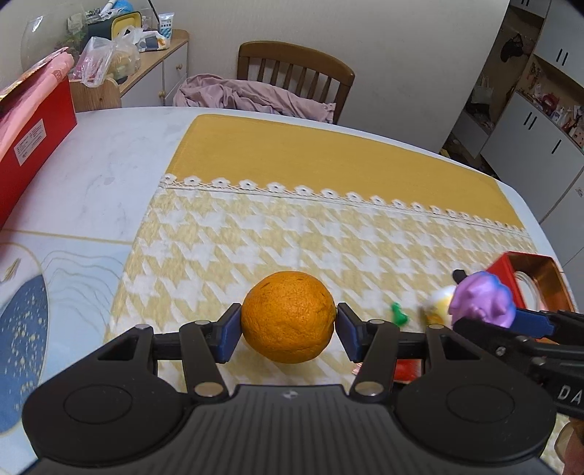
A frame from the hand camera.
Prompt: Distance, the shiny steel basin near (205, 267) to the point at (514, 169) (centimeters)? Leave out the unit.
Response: not in this picture

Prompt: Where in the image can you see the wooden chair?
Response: (292, 53)

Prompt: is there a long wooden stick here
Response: no

